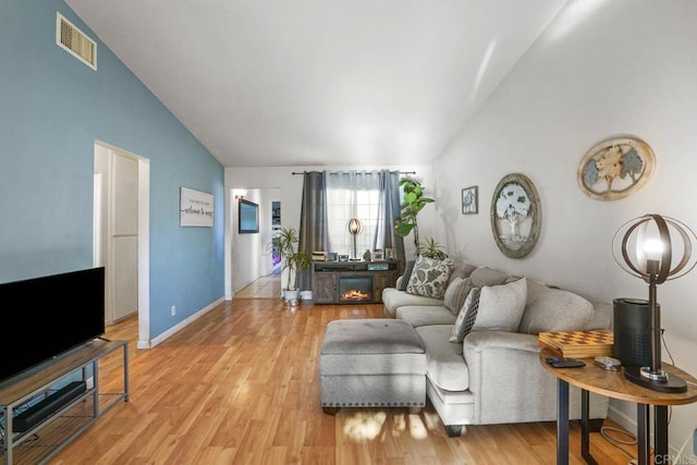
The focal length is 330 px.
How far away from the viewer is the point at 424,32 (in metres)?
2.77

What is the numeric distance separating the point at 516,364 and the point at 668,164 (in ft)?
4.50

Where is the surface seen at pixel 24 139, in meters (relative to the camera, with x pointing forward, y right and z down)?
(2.08, -2.03, -0.58)

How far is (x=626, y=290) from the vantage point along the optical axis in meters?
2.05

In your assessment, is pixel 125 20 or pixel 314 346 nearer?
pixel 125 20

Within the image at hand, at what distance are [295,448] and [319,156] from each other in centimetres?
422

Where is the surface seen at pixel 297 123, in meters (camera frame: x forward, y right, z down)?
(4.27, -0.65, -1.40)

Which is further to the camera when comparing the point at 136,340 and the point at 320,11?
the point at 136,340

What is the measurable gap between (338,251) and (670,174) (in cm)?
443

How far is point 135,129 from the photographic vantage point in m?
3.26

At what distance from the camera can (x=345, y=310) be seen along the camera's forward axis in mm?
5004

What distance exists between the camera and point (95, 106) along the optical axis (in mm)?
2705

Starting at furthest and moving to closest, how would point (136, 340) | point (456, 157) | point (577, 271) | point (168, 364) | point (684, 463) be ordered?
point (456, 157) → point (136, 340) → point (168, 364) → point (577, 271) → point (684, 463)

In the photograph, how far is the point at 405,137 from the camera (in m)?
4.68

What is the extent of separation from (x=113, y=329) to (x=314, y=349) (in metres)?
2.63

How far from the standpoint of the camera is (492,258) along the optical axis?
3.69 m

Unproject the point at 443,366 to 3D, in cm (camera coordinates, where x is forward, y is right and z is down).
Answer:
(201, 58, 81)

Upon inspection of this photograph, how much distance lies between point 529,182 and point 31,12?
3.86m

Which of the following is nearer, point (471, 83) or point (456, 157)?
point (471, 83)

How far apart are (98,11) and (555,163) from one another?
3742 mm

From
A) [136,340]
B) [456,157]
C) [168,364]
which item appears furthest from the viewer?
[456,157]

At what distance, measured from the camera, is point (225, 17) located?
2.61 metres

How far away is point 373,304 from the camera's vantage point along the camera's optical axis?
212 inches
